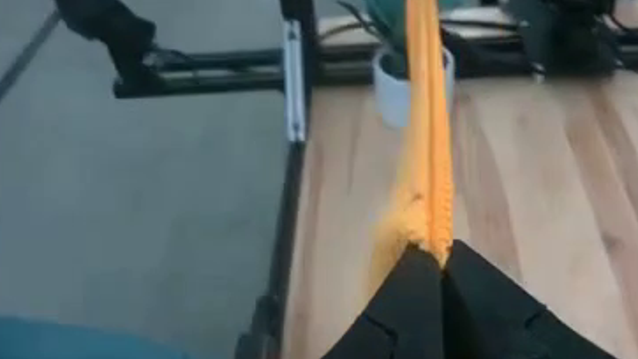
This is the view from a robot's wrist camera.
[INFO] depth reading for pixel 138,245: 1.69 metres
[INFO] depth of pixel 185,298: 1.54 metres
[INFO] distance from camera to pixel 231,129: 1.98 metres
